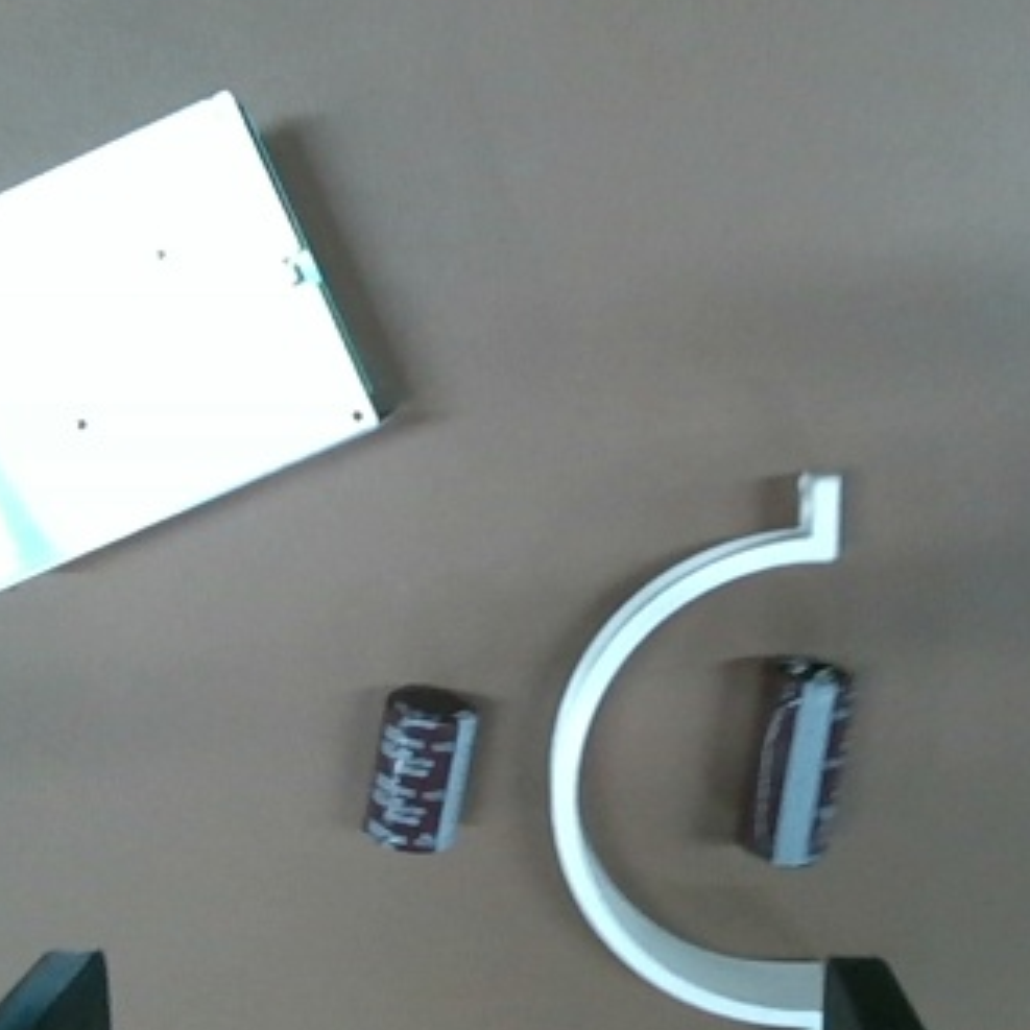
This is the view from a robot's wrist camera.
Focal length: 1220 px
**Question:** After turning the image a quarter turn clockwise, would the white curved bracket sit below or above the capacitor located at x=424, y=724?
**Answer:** below

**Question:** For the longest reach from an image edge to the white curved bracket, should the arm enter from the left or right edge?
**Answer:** left

